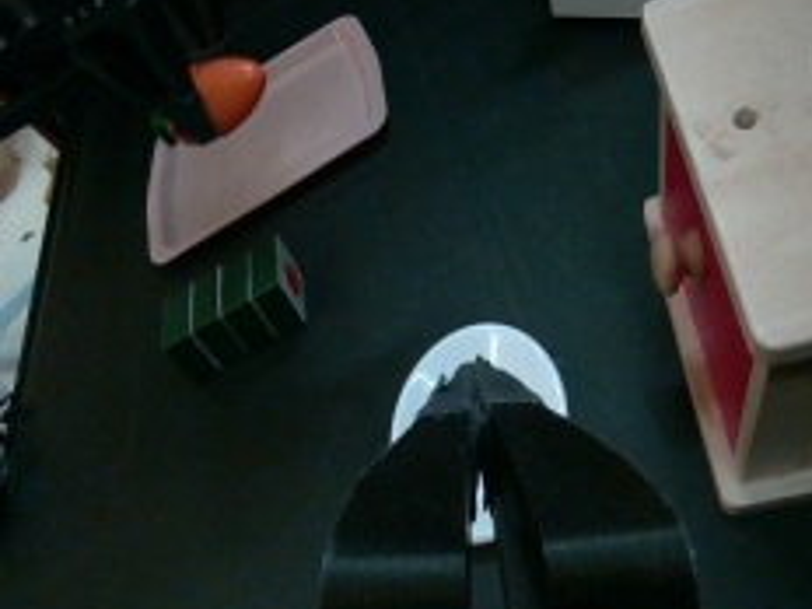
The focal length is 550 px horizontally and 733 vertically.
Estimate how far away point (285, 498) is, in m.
0.302
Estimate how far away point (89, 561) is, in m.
0.324
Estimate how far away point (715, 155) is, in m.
0.197
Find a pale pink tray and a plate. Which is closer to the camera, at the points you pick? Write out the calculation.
Pale pink tray: pixel (323, 96), depth: about 44.9 cm
Plate: pixel (509, 348), depth: about 29.5 cm
Compare the depths: 29.5 < 44.9
Answer: plate
